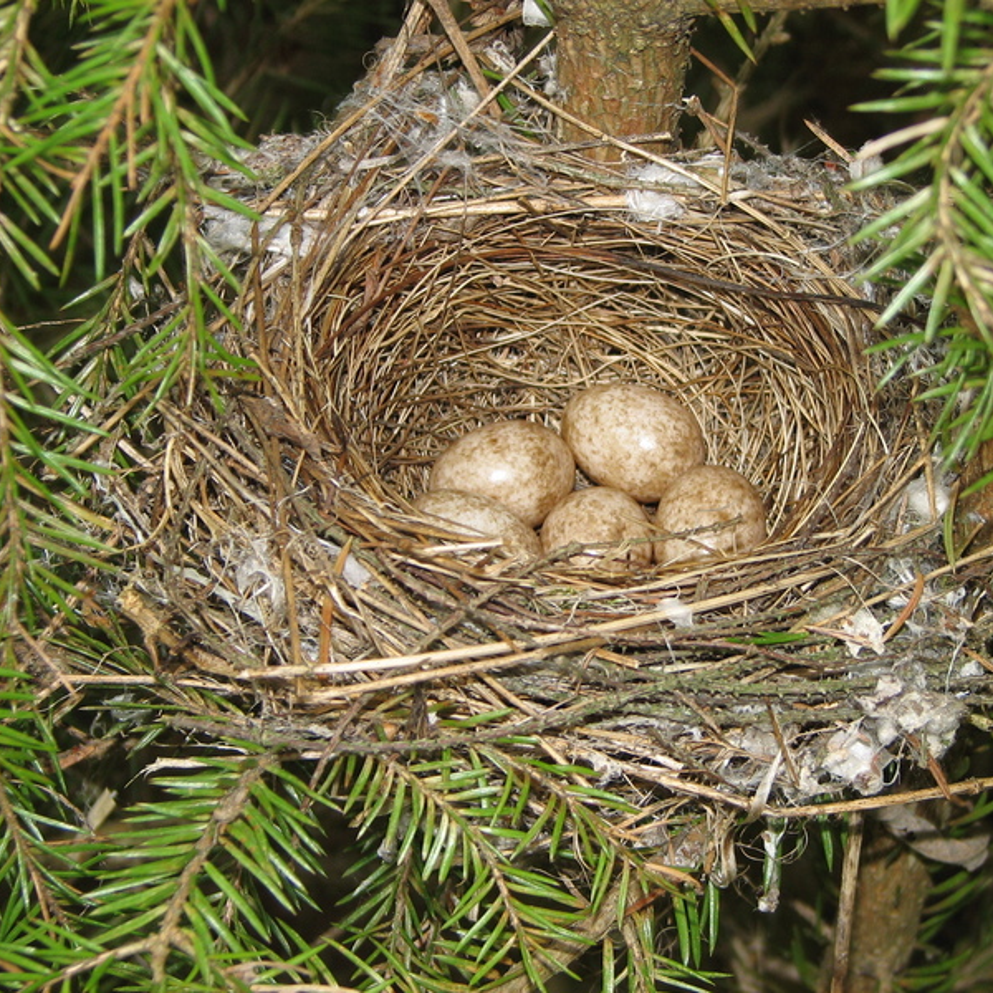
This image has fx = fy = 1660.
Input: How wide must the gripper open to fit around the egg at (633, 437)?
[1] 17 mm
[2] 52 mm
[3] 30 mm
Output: [1]
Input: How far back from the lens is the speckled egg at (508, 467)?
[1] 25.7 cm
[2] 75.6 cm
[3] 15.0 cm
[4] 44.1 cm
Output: [1]
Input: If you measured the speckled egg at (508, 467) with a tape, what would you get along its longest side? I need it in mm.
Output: 21 mm.
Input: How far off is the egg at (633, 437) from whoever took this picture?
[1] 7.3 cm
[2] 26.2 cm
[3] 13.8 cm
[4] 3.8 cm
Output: [2]
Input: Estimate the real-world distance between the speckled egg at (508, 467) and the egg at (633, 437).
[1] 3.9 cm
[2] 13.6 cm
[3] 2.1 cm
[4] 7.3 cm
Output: [3]
